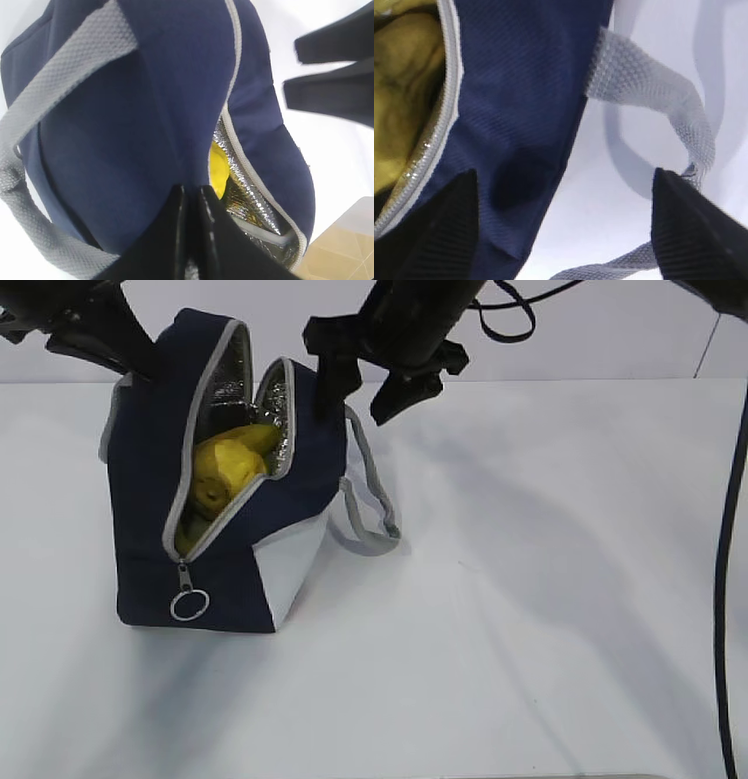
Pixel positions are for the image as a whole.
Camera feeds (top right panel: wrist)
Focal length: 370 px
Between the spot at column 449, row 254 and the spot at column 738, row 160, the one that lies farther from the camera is the spot at column 738, row 160.
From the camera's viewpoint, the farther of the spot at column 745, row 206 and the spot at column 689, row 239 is the spot at column 745, row 206.
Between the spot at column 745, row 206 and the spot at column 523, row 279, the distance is 166 mm.
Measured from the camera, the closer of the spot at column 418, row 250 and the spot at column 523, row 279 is the spot at column 418, row 250.
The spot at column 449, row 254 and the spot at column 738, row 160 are 193 mm apart.
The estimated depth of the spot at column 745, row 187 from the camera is 235 mm.
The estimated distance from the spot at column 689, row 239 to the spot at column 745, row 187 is 167 mm.
